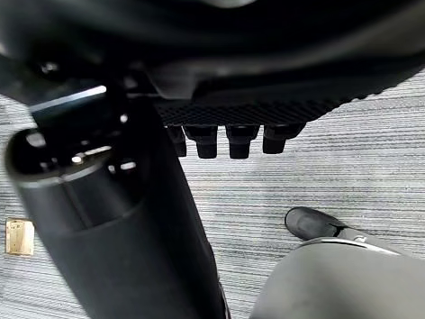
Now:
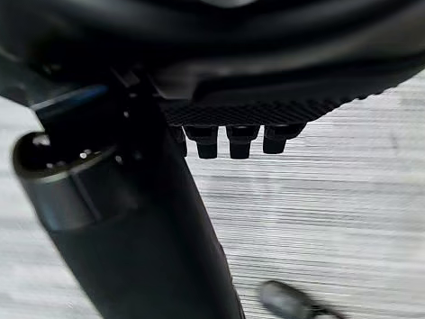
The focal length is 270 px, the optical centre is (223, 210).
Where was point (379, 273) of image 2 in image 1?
[409, 194]
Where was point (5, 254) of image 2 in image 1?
hidden
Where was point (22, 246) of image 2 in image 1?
hidden
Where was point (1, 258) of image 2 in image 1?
hidden
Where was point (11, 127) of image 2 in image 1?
hidden
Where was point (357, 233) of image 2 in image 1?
[386, 154]
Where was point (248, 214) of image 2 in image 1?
hidden
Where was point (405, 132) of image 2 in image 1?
out of view
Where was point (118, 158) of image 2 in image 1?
on the gripper
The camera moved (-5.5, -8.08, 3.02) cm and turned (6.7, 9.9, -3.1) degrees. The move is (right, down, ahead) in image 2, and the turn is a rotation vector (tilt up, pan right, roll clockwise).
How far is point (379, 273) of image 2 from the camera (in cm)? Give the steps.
Match in image 1: (409, 194)
Lens distortion: small
Without the rotation = (409, 194) rotated by (-6.7, -9.9, 3.1) degrees = (347, 234)
Shift in y = 234 - 273 = -39 px
Pixels from centre = 234 - 210 = 24 px
Depth = (focal length × move down - pixels from centre × move ahead) / shift = (270 × (-8.08) - 24 × 3.02) / (-39) = (-2181.6 - 72.48) / (-39) = -2254.08 / (-39) = 57.8 cm
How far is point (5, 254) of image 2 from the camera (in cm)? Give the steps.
Match in image 1: hidden, so can't triangulate
Depth ≈ 68.5 cm
